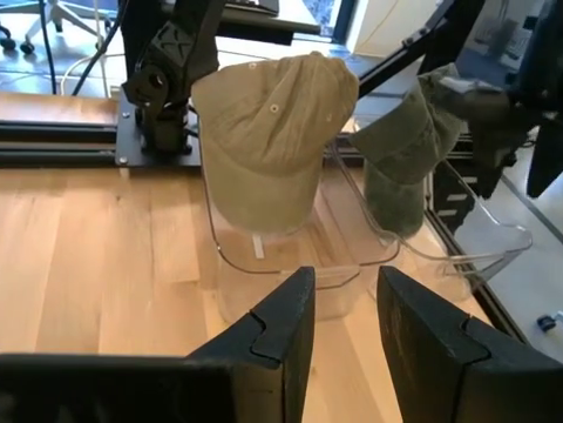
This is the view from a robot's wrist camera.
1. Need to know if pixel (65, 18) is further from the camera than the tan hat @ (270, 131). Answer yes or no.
yes
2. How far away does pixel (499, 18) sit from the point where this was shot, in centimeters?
223.8 cm
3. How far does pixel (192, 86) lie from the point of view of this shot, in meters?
0.416 m
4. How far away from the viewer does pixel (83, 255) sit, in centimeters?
40.9 cm
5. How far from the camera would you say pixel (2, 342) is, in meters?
0.333 m
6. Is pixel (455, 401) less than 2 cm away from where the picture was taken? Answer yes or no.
no
